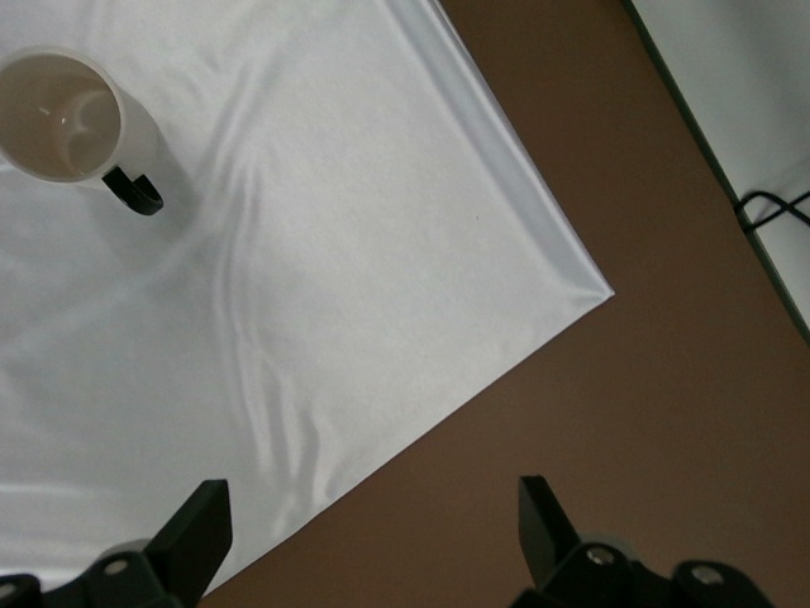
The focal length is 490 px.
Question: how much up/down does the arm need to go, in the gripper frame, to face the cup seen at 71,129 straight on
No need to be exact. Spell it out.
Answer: Up: one hundred eighty millimetres

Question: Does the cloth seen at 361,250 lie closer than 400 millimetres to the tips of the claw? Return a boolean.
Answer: True

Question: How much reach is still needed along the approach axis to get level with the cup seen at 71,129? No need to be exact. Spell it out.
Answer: Two hundred seventy-five millimetres

